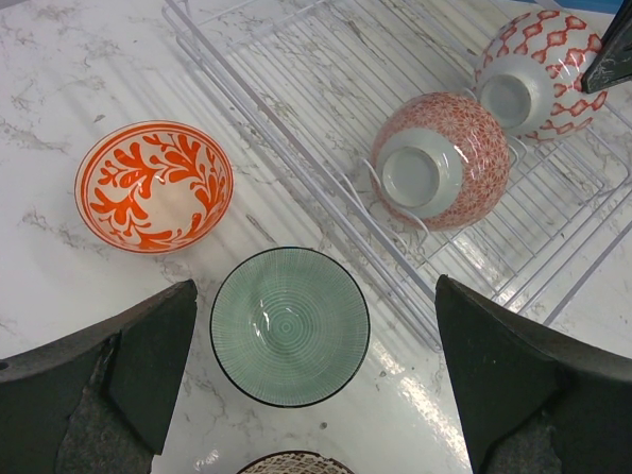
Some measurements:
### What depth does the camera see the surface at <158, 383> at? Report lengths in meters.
About 0.115 meters.

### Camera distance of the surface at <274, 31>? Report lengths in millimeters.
About 474 millimeters.

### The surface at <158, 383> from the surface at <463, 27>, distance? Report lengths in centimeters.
About 56.5 centimeters.

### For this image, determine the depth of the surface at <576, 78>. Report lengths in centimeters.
About 32.8 centimeters.

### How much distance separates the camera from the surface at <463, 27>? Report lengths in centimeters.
About 52.7 centimeters.

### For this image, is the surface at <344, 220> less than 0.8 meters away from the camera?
Yes.

